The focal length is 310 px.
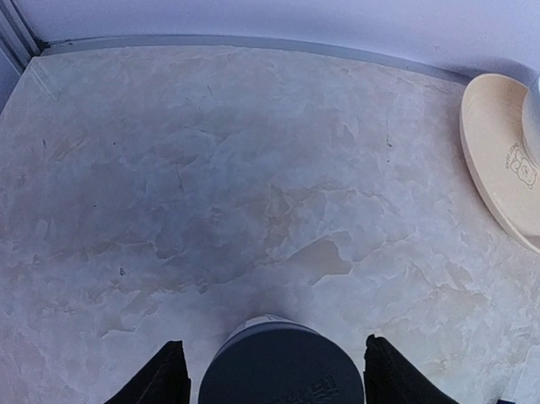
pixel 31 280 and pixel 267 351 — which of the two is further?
pixel 31 280

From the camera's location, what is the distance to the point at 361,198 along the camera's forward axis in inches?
8.68

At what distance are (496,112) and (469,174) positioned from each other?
9.0cm

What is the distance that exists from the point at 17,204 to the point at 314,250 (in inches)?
9.79

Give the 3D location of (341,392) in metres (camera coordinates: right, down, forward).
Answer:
(0.022, 0.058, 0.080)

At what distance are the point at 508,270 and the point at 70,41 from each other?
52.3 cm

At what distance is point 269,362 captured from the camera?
8.2 cm

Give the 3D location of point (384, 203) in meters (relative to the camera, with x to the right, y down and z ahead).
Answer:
(0.085, 0.001, 0.220)

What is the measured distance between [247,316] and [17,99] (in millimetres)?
320

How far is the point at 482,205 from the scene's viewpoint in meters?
0.225

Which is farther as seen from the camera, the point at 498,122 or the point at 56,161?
the point at 498,122

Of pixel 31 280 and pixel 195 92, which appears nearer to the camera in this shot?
pixel 31 280

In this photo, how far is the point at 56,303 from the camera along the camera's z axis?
0.180m

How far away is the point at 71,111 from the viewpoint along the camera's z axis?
23.6 centimetres

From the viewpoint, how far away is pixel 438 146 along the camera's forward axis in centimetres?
24.2

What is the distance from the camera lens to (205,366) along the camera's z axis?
17.5 centimetres

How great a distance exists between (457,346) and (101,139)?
0.325 m

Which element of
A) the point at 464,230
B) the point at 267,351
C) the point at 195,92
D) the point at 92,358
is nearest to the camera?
the point at 267,351

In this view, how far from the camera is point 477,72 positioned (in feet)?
0.949

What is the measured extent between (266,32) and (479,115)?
23.2 cm

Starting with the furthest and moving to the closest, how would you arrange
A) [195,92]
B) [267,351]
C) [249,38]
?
[249,38]
[195,92]
[267,351]

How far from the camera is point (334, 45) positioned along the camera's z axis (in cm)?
29.6

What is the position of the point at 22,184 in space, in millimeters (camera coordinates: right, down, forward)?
(-216, -15, 209)
